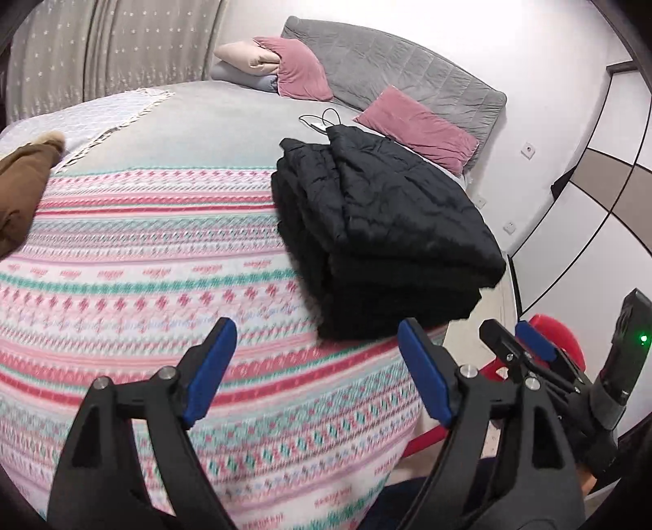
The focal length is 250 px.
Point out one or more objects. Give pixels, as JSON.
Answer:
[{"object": "bed", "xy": [196, 118]}]

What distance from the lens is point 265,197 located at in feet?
1.499

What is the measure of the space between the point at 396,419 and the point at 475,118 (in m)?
1.499

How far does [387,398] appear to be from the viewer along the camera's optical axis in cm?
26.3

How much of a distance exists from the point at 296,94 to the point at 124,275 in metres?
1.446

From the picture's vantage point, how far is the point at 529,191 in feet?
3.740

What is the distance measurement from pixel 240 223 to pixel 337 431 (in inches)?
12.73

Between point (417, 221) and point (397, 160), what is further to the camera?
point (397, 160)

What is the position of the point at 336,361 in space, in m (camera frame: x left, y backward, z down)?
(-0.022, -0.280, 0.115)

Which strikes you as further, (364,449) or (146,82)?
(146,82)

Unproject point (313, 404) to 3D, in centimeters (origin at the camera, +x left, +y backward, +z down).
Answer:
(0.4, -23.5, 14.8)

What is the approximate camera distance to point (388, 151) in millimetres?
375

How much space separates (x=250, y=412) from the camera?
20.8cm

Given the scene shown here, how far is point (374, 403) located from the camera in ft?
0.836

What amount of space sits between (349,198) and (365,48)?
1.642 meters

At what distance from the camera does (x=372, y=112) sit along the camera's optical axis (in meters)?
1.178

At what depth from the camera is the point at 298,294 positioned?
0.329m
